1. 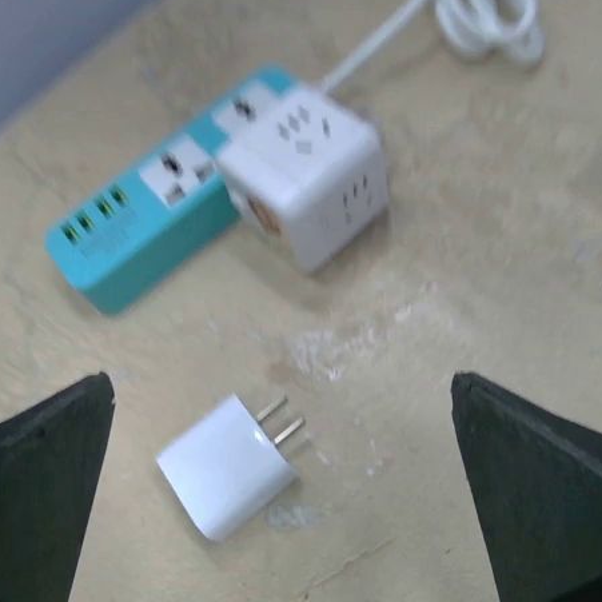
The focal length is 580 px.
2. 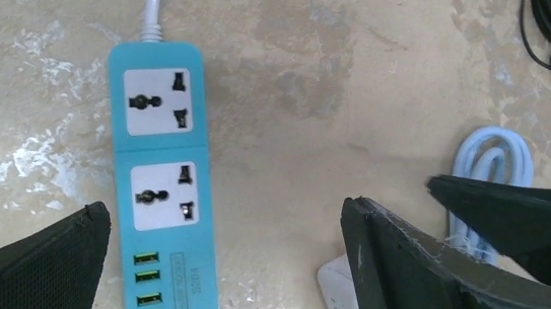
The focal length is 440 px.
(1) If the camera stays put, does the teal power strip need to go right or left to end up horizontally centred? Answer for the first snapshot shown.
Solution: right
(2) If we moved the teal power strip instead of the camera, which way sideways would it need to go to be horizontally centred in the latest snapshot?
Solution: right
